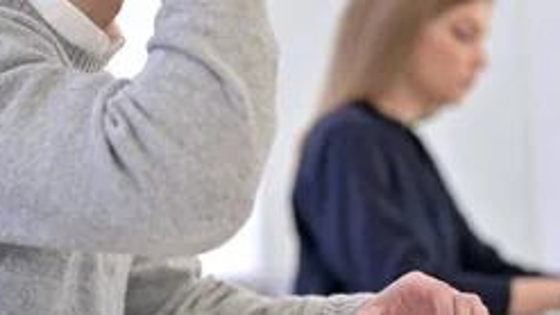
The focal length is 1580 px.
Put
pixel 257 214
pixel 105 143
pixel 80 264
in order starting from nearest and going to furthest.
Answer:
pixel 105 143, pixel 80 264, pixel 257 214

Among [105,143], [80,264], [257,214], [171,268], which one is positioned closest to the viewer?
[105,143]

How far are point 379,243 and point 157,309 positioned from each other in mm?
1106

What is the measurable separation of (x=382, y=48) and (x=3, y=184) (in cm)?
198

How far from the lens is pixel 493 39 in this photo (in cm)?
431

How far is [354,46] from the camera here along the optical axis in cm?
314

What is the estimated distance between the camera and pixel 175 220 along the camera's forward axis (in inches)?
46.9

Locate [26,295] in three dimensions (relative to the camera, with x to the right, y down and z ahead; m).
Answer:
(-0.22, 0.12, 1.36)

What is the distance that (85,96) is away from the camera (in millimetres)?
1230

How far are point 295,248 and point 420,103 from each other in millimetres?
1035

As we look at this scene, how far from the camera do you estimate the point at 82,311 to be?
56.4 inches

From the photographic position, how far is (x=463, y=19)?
3.23 meters

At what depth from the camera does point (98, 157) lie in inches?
46.3

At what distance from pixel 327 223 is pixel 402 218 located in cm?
14

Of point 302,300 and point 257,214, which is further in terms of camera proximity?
point 257,214

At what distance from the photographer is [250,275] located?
406 centimetres

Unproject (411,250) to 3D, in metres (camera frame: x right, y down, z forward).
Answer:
(0.23, 0.16, 2.76)

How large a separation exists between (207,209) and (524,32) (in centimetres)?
322

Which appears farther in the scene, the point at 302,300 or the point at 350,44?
the point at 350,44

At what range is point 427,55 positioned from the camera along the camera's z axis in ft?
10.4

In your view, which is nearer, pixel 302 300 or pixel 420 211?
pixel 302 300

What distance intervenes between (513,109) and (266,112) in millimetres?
3120

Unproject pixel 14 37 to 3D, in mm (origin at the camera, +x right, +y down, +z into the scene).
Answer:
(-226, -102, 1336)
